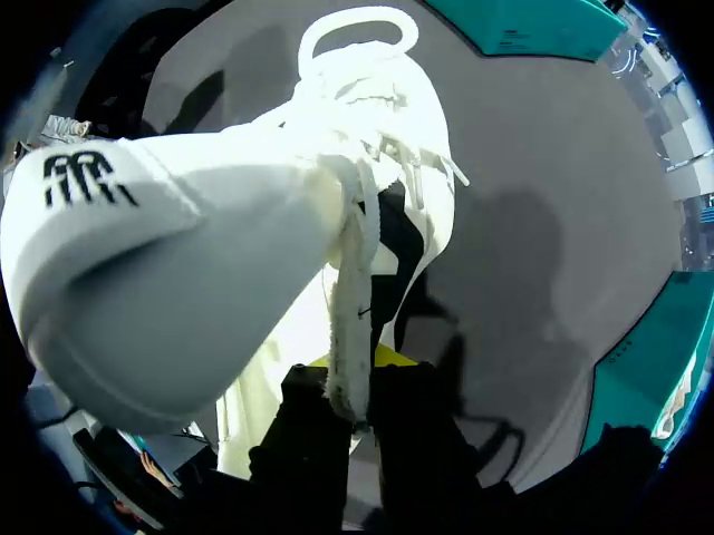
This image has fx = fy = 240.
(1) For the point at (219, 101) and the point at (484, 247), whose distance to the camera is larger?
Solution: The point at (219, 101).
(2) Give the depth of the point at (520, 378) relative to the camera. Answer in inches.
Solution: 7.1 in.
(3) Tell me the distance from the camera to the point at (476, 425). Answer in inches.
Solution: 7.3 in.
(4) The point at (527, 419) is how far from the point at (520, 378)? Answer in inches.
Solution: 2.8 in.
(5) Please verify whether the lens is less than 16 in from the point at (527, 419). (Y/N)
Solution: Y.
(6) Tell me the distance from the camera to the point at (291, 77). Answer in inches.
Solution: 8.9 in.
